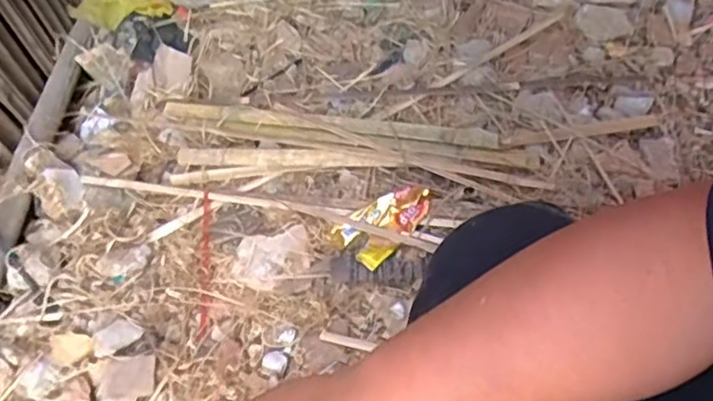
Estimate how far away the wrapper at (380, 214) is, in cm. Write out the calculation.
Edge pixels: (355, 258), (429, 189)
True size: about 14.8 cm
Size in pixels = sqrt((429 - 355)^2 + (258 - 189)^2) = 101 px
Focal length: about 620 px
Depth = focal length * true size / size in pixels = 620 * 14.8 / 101 = 90.9 cm
